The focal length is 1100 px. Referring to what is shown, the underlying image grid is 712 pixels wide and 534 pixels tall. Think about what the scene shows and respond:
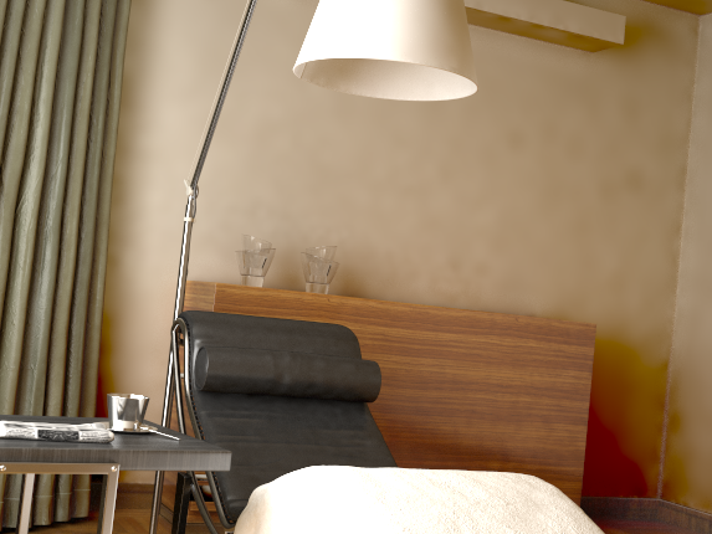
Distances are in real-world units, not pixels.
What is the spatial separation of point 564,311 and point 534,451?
0.84m

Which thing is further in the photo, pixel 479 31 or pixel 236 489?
pixel 479 31

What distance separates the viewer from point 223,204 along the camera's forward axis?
14.4 feet

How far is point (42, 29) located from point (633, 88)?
9.39ft

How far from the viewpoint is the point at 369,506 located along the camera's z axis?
7.16ft

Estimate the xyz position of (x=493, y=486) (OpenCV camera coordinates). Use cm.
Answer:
(30, 48, 241)

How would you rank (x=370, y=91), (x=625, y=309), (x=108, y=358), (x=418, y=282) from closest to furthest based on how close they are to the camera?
(x=370, y=91) < (x=108, y=358) < (x=418, y=282) < (x=625, y=309)

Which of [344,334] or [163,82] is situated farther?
[163,82]

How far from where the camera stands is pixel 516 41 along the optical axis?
16.3ft

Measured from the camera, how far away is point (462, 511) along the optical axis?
226 cm

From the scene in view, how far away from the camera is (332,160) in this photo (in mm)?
4594

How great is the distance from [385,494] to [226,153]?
2420 mm

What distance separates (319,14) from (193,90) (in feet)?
6.13

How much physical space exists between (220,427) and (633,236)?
2.81m

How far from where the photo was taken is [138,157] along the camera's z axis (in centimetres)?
426

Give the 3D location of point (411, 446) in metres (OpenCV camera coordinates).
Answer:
(0.22, 0.69, 4.26)

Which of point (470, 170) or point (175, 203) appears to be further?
point (470, 170)

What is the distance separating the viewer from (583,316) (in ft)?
16.8

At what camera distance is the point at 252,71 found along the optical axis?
4.45 meters

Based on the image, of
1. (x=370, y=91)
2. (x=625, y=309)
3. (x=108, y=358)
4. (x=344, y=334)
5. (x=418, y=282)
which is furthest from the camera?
(x=625, y=309)

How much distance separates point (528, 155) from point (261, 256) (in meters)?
1.52

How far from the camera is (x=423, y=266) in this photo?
4776mm

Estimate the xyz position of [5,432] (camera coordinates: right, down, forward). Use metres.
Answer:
(-0.71, 0.34, 2.24)
